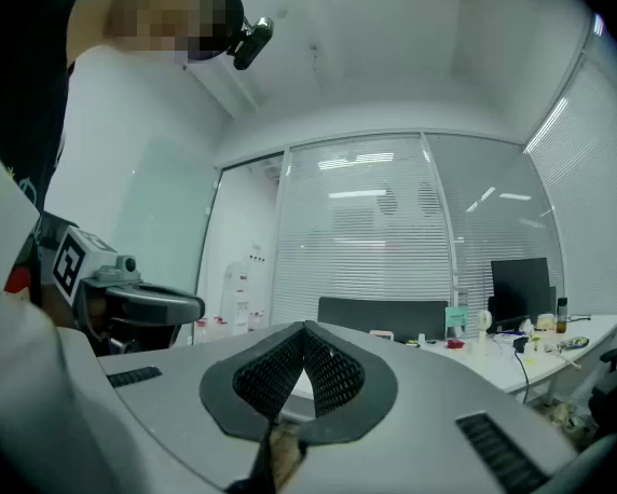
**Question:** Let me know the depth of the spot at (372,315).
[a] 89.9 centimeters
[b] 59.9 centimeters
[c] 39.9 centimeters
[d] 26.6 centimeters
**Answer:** a

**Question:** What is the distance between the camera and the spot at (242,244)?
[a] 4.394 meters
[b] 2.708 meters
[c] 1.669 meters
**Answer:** c

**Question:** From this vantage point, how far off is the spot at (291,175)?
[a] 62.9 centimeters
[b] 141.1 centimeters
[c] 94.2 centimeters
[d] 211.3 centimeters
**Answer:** b

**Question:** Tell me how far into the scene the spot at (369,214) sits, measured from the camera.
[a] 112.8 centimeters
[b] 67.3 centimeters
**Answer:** a

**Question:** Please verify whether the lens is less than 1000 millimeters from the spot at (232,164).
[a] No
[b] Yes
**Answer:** a

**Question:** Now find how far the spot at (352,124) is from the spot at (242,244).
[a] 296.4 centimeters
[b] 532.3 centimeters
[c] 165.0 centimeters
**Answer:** c

